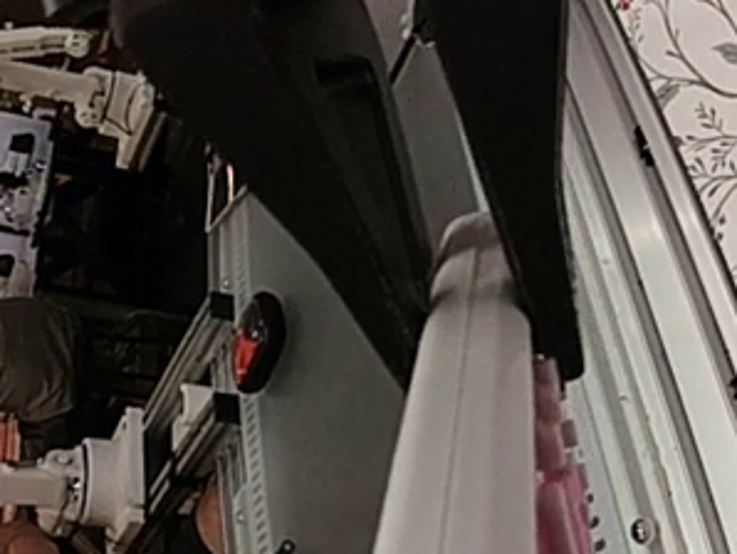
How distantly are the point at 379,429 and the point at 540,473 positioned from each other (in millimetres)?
451

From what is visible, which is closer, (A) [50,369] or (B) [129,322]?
(A) [50,369]

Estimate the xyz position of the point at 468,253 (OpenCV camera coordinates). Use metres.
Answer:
(0.017, -0.004, 0.141)

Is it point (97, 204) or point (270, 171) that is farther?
point (97, 204)

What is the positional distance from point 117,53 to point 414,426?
4.457 ft

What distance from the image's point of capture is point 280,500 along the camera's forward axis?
0.65m

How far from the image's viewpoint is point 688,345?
0.32 metres

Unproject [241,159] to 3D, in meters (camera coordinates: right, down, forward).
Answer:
(-0.018, -0.016, 0.114)

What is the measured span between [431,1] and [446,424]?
5.1 centimetres

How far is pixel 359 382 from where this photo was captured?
0.57 metres

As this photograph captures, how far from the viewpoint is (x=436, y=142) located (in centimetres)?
54.2

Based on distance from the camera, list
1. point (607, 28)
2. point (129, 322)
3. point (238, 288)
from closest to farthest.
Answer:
point (607, 28) → point (238, 288) → point (129, 322)

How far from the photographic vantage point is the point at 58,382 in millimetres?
2659

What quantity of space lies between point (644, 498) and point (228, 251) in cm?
61.8

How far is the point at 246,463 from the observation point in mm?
734

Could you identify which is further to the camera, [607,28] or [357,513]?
[357,513]

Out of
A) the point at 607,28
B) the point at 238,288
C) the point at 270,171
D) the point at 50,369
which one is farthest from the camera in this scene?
the point at 50,369

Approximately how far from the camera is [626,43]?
1.288ft

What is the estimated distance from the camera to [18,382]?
8.397 feet

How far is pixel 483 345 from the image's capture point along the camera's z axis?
11.0 centimetres

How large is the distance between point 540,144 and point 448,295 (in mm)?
30

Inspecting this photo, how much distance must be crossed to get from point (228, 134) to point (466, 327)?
4.2 centimetres

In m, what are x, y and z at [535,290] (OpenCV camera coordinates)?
(0.024, 0.002, 0.118)
